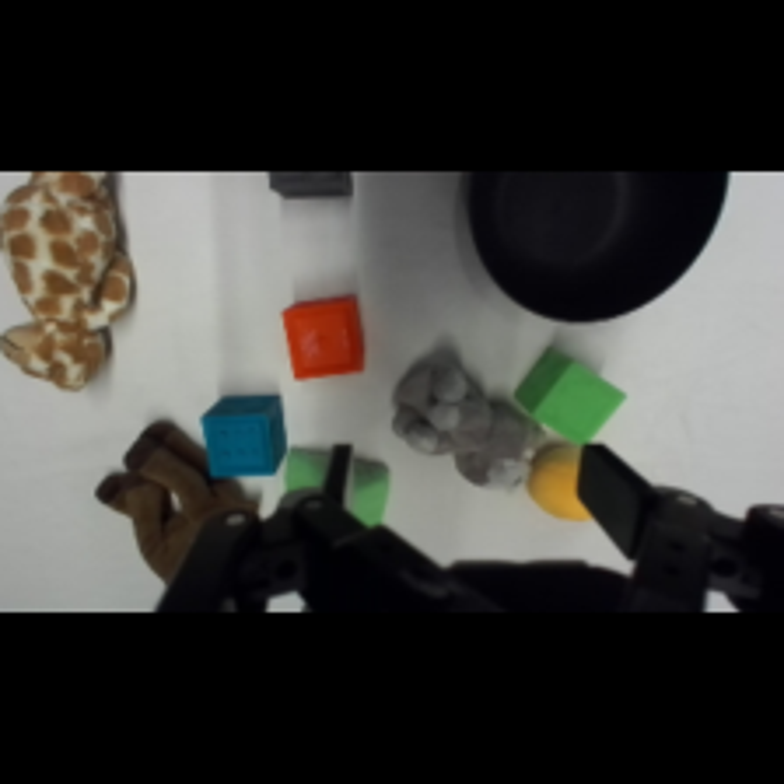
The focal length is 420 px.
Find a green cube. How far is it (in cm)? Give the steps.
Location: (558, 393)
Endpoints: (533, 374), (605, 425)
Apparent size = √((605 - 533)² + (425 - 374)²) = 88 px
Real size ≈ 7.0 cm
Depth = focal length · real size / apparent size = 420 · 7.0 / 88 = 33.4 cm
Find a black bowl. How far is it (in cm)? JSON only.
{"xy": [565, 246], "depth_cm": 35.4}
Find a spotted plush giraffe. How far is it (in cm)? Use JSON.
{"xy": [57, 232], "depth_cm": 29.0}
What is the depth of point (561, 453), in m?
0.38
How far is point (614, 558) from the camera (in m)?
0.45
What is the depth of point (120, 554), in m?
0.44
